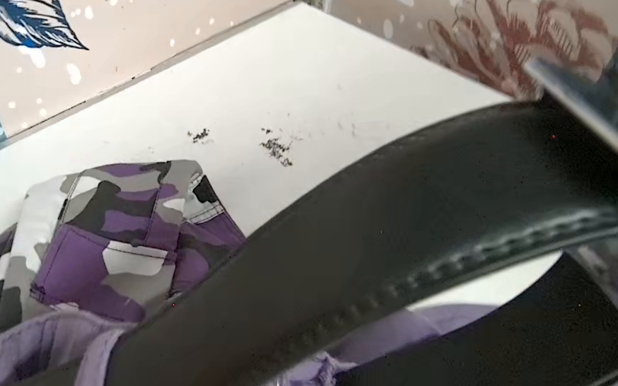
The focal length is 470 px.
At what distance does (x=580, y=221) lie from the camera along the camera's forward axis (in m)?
0.097

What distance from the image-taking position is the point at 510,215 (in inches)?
3.90

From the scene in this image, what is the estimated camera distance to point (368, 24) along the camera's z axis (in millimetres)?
853

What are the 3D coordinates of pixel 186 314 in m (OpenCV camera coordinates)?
(-0.035, 0.032, 0.130)

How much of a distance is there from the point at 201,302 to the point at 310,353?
36 millimetres

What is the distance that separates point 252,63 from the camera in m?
0.682

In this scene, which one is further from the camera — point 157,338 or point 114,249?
point 114,249

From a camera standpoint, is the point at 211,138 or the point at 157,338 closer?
the point at 157,338

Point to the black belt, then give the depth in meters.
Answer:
(348,277), 0.105 meters

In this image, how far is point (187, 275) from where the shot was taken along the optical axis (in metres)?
0.352

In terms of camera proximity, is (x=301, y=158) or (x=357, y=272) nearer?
(x=357, y=272)

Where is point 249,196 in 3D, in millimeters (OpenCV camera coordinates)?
(-66, 4, 507)

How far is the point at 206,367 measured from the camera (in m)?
0.120

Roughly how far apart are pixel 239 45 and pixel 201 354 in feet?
2.108

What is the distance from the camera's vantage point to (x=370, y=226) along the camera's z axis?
0.108 meters

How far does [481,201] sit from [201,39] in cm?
70.4

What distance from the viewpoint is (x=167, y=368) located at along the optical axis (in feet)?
0.415

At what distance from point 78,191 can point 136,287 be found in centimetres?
10.2
